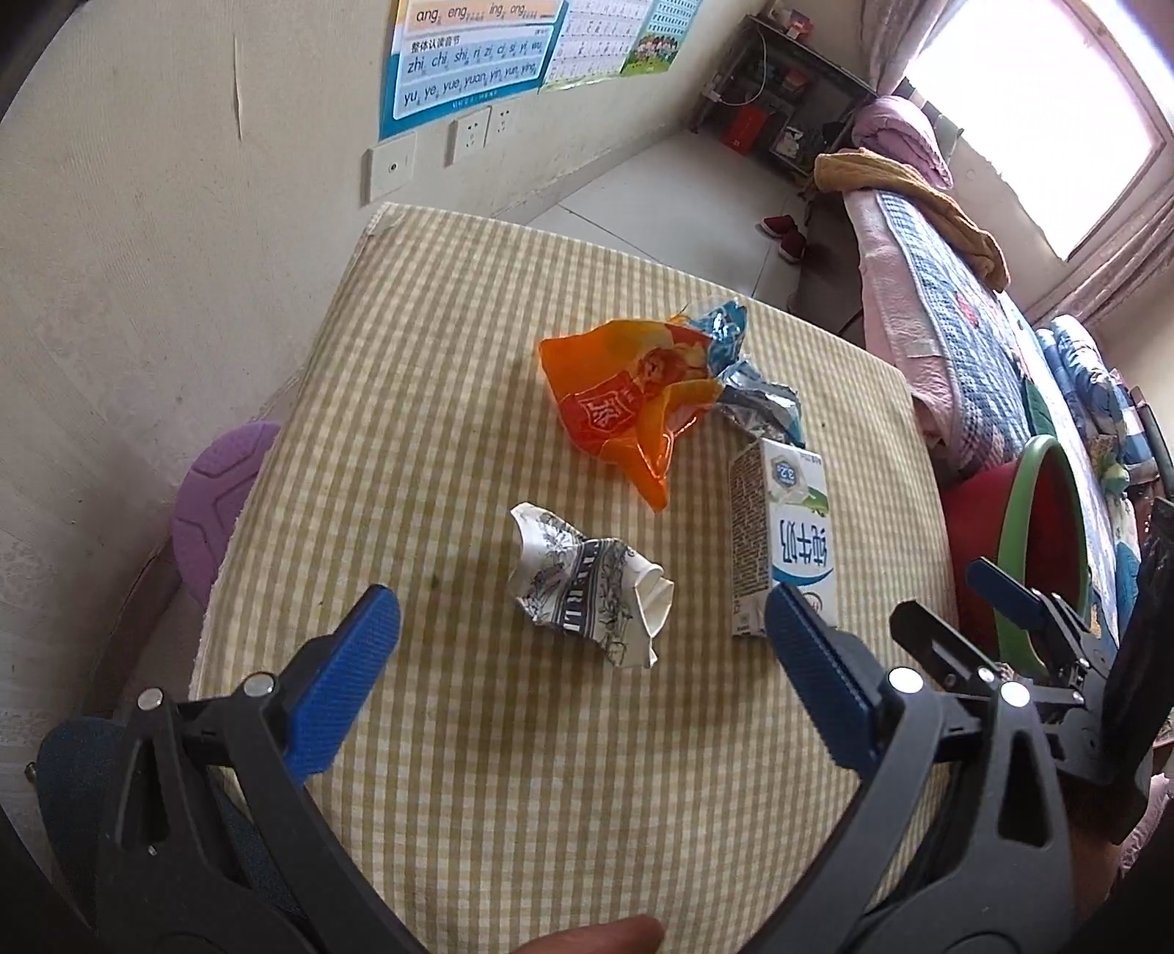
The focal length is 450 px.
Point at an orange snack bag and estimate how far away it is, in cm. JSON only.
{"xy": [629, 385], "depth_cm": 23.6}
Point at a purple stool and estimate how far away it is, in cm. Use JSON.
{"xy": [213, 492], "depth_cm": 35.4}
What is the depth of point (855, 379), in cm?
37.6
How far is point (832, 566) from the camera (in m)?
0.224
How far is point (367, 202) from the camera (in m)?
0.486
